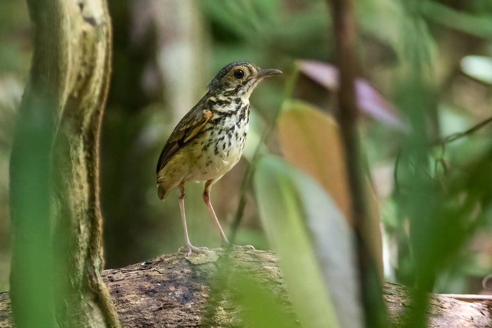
| estimated 3D distance, the spot at pixel <304, 207> to the sunlit leaf at <362, 92> (cm) | 18.0 |
| depth order the spot at pixel <133, 206> vs the sunlit leaf at <362, 92> - farther | spot at pixel <133, 206> |
| the spot at pixel <304, 207> z-depth (cm) | 45.1 |
| the spot at pixel <69, 137> or the spot at pixel <289, 120> farther away | spot at pixel <289, 120> |
| distance between the spot at pixel <69, 137> and the spot at pixel <289, 120> (cm) | 17.2 |
